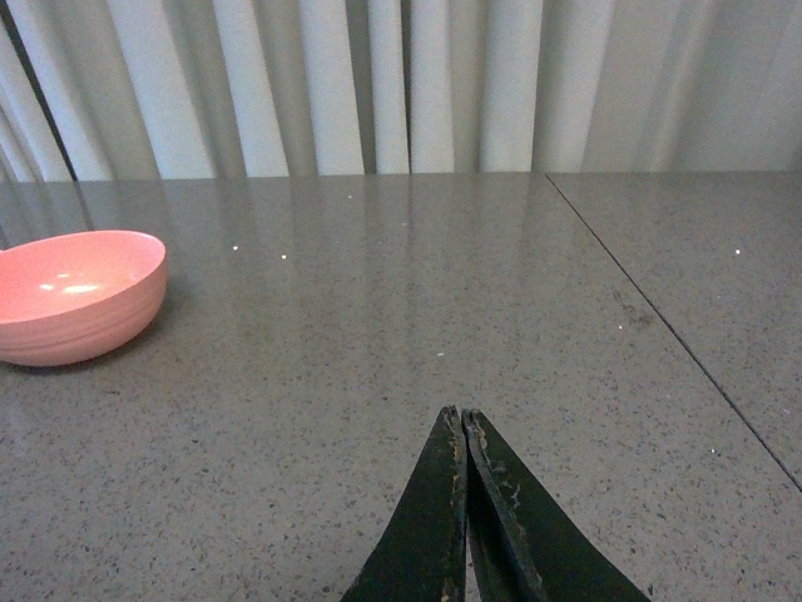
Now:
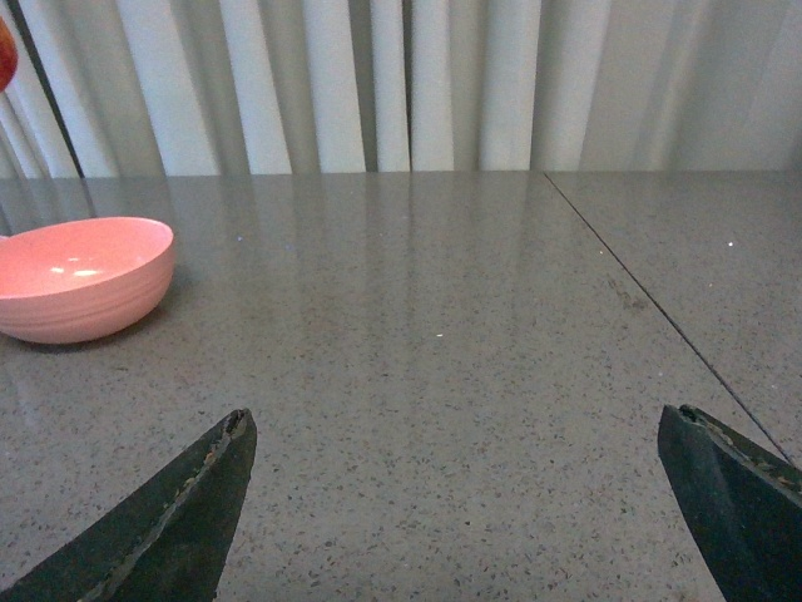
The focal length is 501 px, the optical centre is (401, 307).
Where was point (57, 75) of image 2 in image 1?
[47, 77]
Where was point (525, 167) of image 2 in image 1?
[527, 169]
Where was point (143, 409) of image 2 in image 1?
[135, 437]
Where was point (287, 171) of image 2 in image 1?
[284, 173]
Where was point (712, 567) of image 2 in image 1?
on the gripper
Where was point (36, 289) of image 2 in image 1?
[26, 306]
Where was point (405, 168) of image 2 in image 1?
[404, 171]
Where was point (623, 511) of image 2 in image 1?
[632, 551]
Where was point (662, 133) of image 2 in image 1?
[666, 133]
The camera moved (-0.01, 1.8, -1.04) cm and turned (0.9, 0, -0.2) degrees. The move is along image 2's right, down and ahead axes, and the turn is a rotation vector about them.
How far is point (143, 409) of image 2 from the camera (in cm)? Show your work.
Match in image 1: (135, 437)
Lens distortion: small
Corrected for the turn = (135, 437) rotated by (-0.9, 0, 0.2) degrees = (133, 444)
Parallax in y = 444 - 409 = 35 px
Pixels from centre = 444 - 307 = 137 px
Depth = (focal length * move down - pixels from centre * move ahead) / parallax = (501 * 1.8 - 137 * (-1.04)) / 35 = (901.8 - (-142.48)) / 35 = 1044.28 / 35 = 29.8 cm
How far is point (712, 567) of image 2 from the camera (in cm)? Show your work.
Match in image 1: it moves with the camera, so can't triangulate
Estimated depth ≈ 8.5 cm
